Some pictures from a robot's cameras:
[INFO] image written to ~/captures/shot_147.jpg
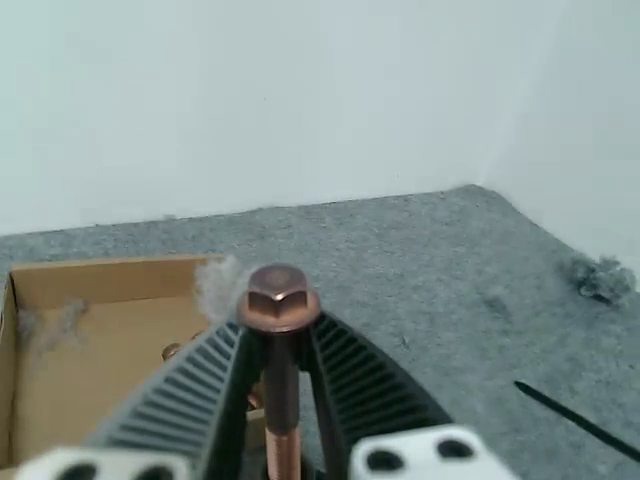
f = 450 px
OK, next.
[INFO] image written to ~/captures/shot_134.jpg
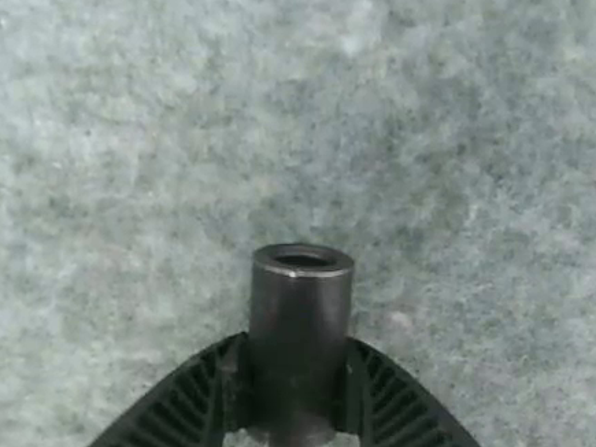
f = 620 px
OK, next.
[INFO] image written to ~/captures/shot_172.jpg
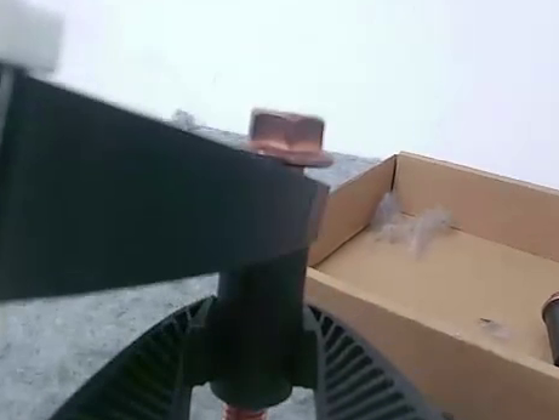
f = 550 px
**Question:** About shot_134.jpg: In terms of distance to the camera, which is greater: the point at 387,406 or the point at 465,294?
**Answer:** The point at 465,294

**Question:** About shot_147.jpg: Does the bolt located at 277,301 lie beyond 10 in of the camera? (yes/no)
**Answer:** No

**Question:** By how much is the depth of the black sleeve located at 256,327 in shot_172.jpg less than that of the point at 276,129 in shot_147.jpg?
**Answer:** 15.5 in

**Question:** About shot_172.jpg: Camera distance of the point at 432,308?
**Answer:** 10.8 in

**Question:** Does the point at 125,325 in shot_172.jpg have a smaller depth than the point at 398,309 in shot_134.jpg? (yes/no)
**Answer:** No

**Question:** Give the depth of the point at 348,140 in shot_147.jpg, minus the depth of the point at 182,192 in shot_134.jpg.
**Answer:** 17.0 in

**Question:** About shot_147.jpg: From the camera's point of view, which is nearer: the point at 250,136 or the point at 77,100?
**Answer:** The point at 77,100

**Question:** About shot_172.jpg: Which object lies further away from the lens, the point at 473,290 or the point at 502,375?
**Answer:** The point at 473,290

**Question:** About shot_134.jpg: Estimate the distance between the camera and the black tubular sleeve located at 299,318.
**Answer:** 4.3 in

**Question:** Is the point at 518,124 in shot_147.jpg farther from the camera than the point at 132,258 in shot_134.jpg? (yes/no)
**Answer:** Yes

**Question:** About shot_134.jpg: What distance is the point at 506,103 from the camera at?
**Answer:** 5.0 in

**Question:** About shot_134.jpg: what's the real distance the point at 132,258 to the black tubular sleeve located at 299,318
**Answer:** 1.6 in

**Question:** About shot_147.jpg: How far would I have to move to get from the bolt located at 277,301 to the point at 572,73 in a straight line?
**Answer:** 23.4 in

